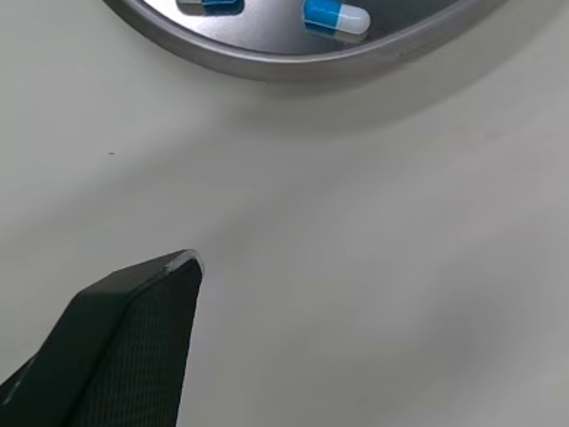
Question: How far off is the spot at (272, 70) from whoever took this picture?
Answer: 15.4 centimeters

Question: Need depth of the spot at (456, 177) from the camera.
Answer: 15.7 centimeters

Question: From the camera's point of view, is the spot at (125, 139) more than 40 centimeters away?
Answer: no

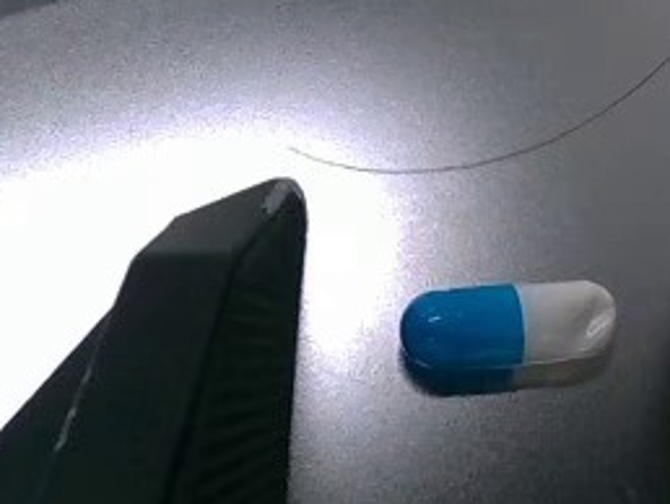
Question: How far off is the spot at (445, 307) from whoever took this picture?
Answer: 9.8 centimeters

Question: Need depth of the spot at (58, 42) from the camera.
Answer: 11.4 centimeters

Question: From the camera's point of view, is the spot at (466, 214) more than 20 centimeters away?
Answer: no

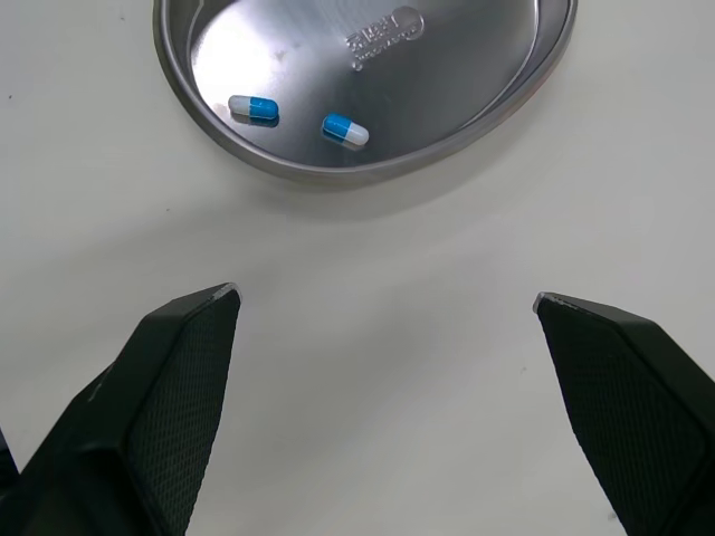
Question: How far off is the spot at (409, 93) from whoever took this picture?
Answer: 19.2 centimeters

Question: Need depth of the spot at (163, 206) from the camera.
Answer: 16.7 centimeters

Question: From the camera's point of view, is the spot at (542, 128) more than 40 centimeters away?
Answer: no

